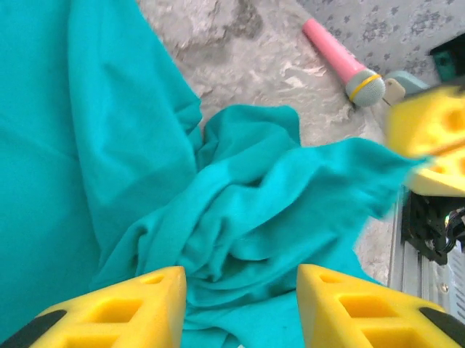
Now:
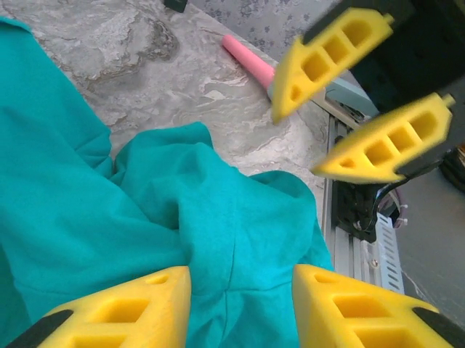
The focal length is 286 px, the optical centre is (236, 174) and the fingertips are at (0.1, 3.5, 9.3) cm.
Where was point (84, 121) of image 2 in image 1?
[177, 88]
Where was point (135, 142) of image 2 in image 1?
[227, 114]
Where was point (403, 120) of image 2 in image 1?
out of view
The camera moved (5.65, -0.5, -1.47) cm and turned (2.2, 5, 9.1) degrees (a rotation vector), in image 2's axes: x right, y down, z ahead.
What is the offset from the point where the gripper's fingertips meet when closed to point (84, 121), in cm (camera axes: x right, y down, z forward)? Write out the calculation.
In image 1: (177, 88)
Lens distortion: small
Corrected for the turn = (177, 88) rotated by (-2.2, -5, -9.1) degrees = (139, 110)
Parallax in x = 139 - 84 = 55 px
Pixels from centre = 139 - 236 = -97 px
Depth = (focal length × move right - pixels from centre × move ahead) / parallax = (286 × 5.65 - (-97) × (-1.47)) / 55 = (1615.9 - 142.59) / 55 = 1473.31 / 55 = 26.8 cm
Right of the camera = (x - centre x) × depth / focal length = (84 - 236) × 26.8 / 286 = -14.2 cm
Down from the camera = (y - centre y) × depth / focal length = (121 - 174) × 26.8 / 286 = -5.0 cm
From the fingertips = (right, down, depth) - fingertips = (-14.2, -5.0, 26.8) - (0.1, 3.5, 9.3) = (-14.3, -8.5, 17.5) cm
Between the fingers? no
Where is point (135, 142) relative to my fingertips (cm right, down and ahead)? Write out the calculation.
In image 1: (227, 114)
Lens distortion: small
Corrected for the turn = (227, 114) rotated by (-2.2, -5, -9.1) degrees = (194, 129)
Parallax in x = 194 - 135 = 59 px
Pixels from centre = 194 - 236 = -42 px
Depth = (focal length × move right - pixels from centre × move ahead) / parallax = (286 × 5.65 - (-42) × (-1.47)) / 59 = (1615.9 - 61.74) / 59 = 1554.16 / 59 = 26.3 cm
Right of the camera = (x - centre x) × depth / focal length = (135 - 236) × 26.3 / 286 = -9.3 cm
Down from the camera = (y - centre y) × depth / focal length = (142 - 174) × 26.3 / 286 = -2.9 cm
From the fingertips = (right, down, depth) - fingertips = (-9.3, -2.9, 26.3) - (0.1, 3.5, 9.3) = (-9.4, -6.4, 17.0) cm
Between the fingers? no
